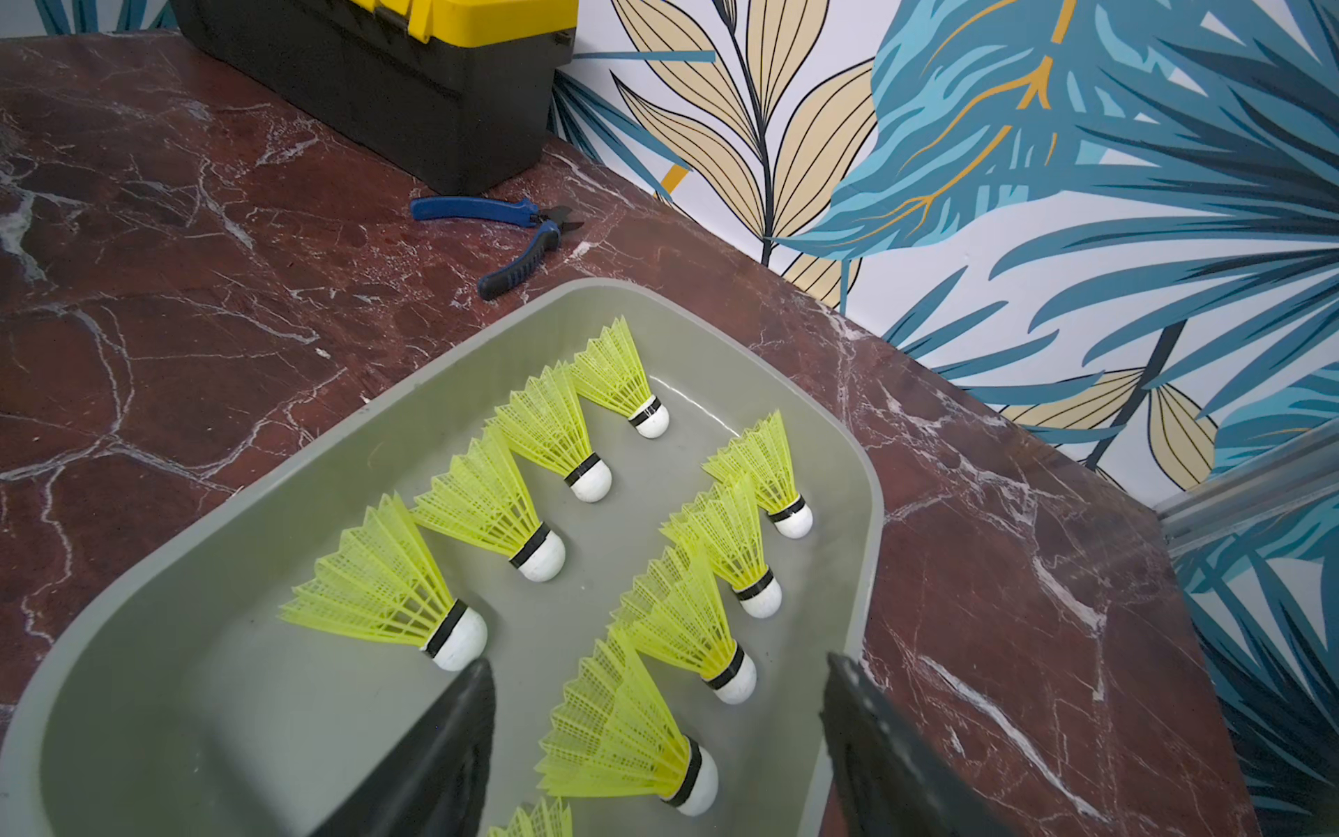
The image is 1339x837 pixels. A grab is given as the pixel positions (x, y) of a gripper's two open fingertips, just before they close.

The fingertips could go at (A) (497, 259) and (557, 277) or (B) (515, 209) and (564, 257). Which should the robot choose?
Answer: A

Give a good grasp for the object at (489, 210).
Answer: [[524, 239], [568, 248]]

